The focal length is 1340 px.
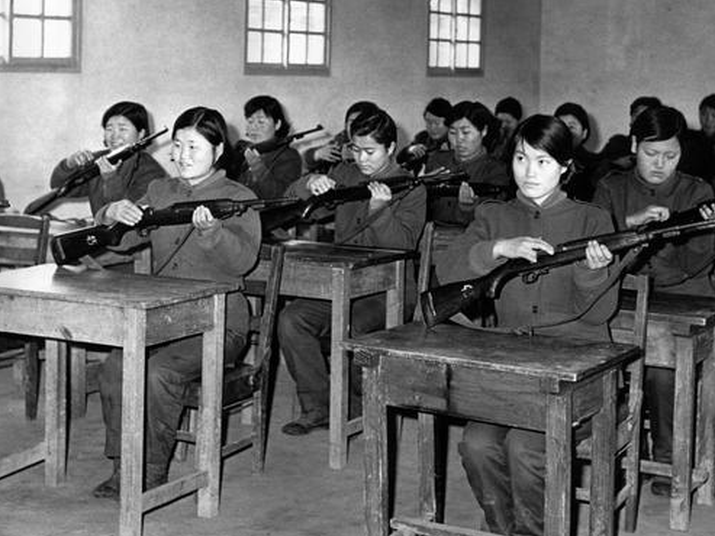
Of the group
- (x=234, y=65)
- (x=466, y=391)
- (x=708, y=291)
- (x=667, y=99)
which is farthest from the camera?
(x=667, y=99)

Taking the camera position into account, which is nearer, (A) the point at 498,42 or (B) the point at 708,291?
(B) the point at 708,291

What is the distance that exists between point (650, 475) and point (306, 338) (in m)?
1.59

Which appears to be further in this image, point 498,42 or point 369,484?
point 498,42

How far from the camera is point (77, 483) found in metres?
4.63

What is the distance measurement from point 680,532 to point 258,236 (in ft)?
5.54

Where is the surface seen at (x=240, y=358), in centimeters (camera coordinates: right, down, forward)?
(-41, 31, 466)

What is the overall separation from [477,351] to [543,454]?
1.51 ft

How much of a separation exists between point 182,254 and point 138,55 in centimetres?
362

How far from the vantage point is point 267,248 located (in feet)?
17.6

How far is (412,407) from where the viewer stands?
3.36 metres

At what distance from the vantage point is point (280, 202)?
194 inches

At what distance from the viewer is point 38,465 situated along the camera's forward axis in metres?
4.85

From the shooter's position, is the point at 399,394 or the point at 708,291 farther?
the point at 708,291

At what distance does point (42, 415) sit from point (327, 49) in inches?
185

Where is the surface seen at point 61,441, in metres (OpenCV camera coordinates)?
(-1.01, 0.59, 4.59)

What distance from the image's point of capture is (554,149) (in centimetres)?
380

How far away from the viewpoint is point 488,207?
13.0 feet

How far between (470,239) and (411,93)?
6967mm

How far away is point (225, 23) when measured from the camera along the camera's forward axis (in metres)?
8.61

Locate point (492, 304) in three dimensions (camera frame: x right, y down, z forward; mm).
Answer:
(445, 122, 4420)

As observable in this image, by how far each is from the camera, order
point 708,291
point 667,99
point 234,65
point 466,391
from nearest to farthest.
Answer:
point 466,391
point 708,291
point 234,65
point 667,99

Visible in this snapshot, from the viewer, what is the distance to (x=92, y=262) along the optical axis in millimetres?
5618
